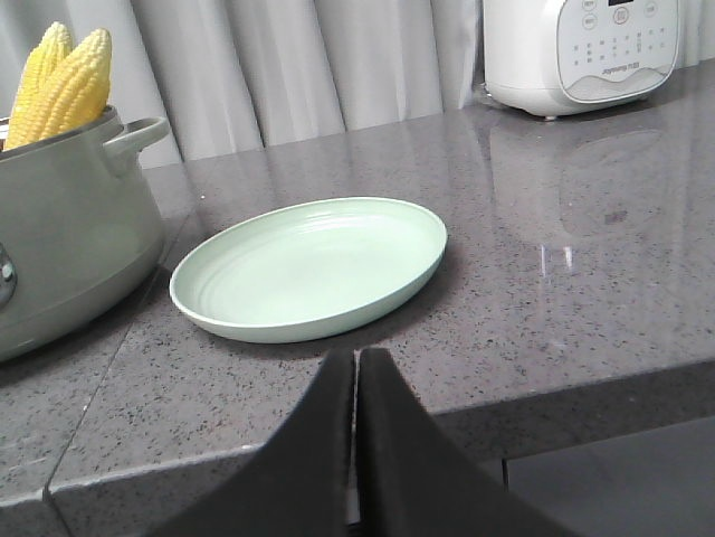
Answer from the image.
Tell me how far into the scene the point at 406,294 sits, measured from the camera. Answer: Around 33.7 centimeters.
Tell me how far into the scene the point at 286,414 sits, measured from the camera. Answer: Around 29.0 centimeters.
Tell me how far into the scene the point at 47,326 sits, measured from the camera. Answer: Around 36.5 centimeters.
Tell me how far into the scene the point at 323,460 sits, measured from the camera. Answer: Around 7.5 centimeters.
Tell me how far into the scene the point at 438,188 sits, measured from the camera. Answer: Around 56.0 centimeters.
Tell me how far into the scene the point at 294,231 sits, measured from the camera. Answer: Around 48.0 centimeters.
